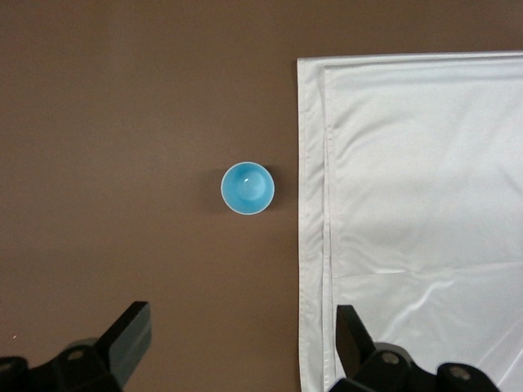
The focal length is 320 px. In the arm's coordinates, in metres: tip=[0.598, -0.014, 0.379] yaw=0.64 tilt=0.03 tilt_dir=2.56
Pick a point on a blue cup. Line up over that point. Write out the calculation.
Blue cup: pixel (248, 184)
Spot straight below the gripper: (260, 222)
Offset right in the image ≈ -0.020 m
Offset up in the image ≈ 0.066 m
Image right, in the arm's axes = (cos(yaw), sin(yaw)) = (cos(0.64), sin(0.64)) = (0.802, 0.597)
Image up, in the arm's axes = (-sin(yaw), cos(yaw)) = (-0.597, 0.802)
Move = offset right * image right + offset up * image up = -0.020 * (0.802, 0.597) + 0.066 * (-0.597, 0.802) = (-0.055, 0.041) m
New position = tip + move = (0.598, -0.014) + (-0.055, 0.041) = (0.543, 0.027) m
Length of the move = sqrt((-0.055)^2 + 0.041^2) = 0.069 m
Lined up before moving (within 0.02 m)? 0.069 >= 0.02, so no
